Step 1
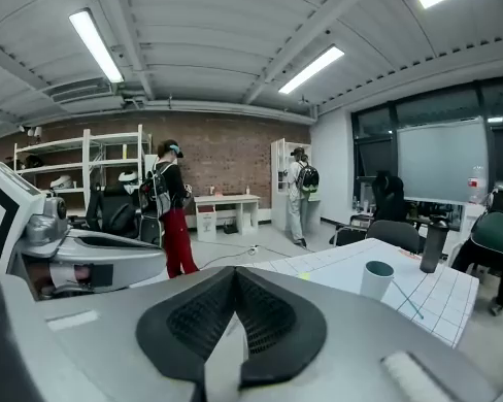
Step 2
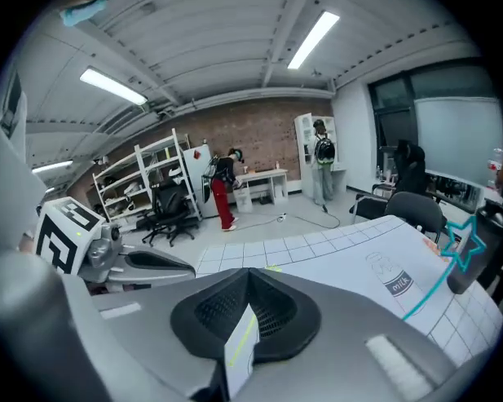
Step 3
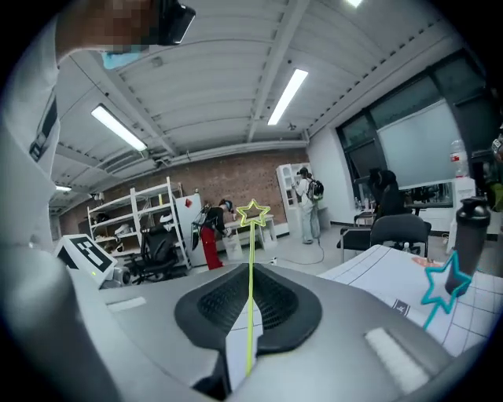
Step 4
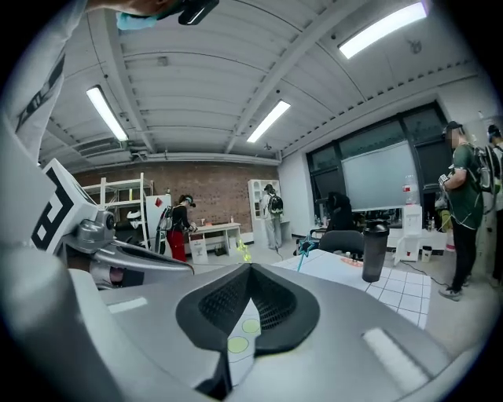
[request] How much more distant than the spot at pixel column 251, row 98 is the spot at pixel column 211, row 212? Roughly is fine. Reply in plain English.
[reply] Roughly 1.5m farther from the camera.
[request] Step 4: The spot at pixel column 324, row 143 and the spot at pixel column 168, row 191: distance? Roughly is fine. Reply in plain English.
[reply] 4.0m or so.
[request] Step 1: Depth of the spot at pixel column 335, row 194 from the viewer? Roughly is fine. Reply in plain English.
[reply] Looks like 3.3m.
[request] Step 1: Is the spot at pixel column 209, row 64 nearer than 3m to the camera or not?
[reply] Yep
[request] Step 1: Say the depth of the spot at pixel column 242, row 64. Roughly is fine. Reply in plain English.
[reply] Somewhere near 1.9m.
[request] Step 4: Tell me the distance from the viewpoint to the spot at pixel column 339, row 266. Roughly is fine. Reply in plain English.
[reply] It's roughly 0.4m from the lens.
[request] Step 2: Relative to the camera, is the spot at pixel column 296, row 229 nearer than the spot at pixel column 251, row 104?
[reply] Yep
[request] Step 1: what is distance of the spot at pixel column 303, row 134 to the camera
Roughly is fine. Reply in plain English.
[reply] Estimated at 3.8m.
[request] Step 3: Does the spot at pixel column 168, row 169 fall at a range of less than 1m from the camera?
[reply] Nope
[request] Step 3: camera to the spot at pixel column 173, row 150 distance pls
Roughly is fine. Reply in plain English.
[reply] It's about 2.4m away.
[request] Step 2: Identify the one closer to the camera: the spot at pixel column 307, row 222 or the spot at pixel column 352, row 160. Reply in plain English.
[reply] The spot at pixel column 307, row 222 is the nearer one.
